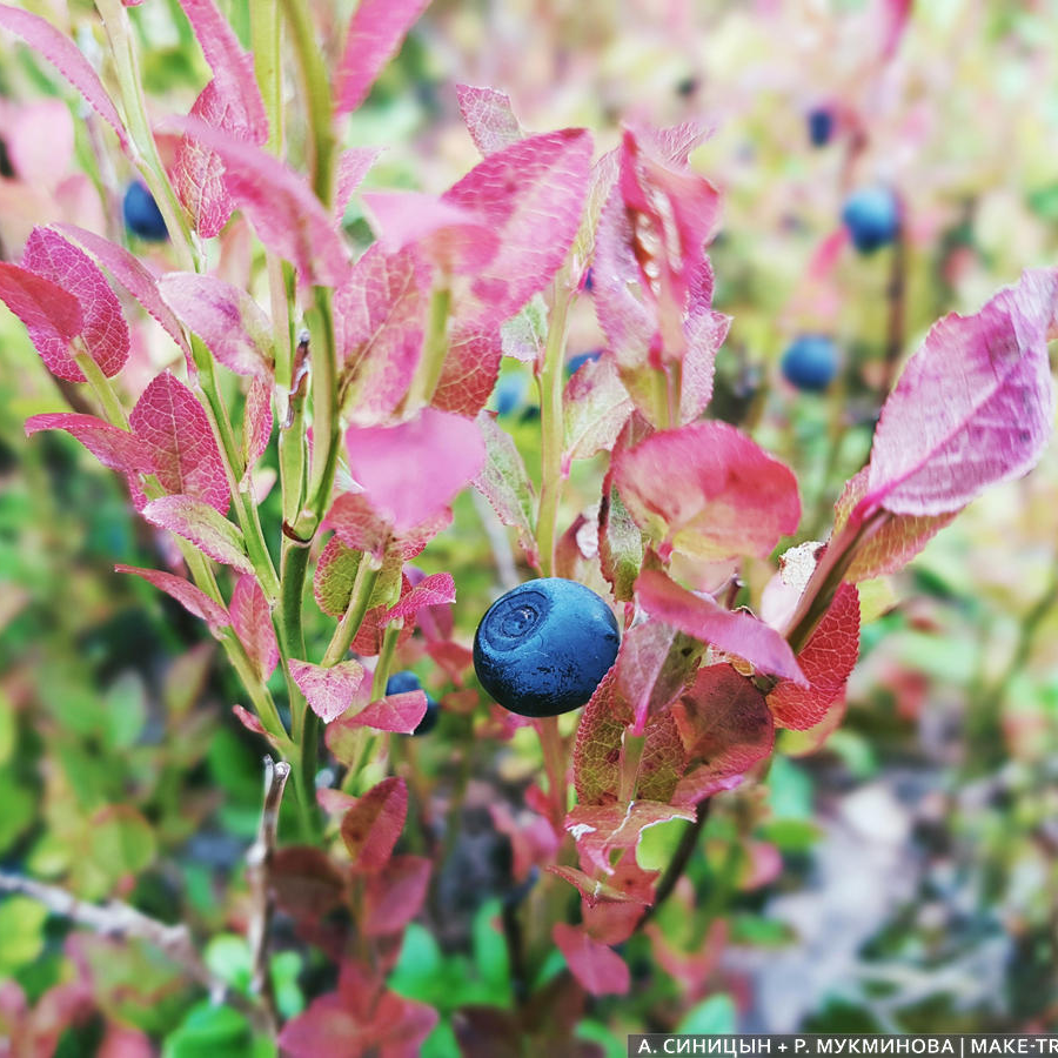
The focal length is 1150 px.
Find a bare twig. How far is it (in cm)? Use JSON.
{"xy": [261, 883], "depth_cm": 7.9}
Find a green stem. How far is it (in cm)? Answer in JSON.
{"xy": [553, 429], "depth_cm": 6.7}
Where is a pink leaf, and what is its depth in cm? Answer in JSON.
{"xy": [524, 219], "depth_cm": 5.7}
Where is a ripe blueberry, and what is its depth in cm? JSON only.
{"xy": [546, 647], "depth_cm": 6.5}
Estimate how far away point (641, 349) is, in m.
0.058
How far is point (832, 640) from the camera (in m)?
0.061
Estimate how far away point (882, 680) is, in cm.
17.6
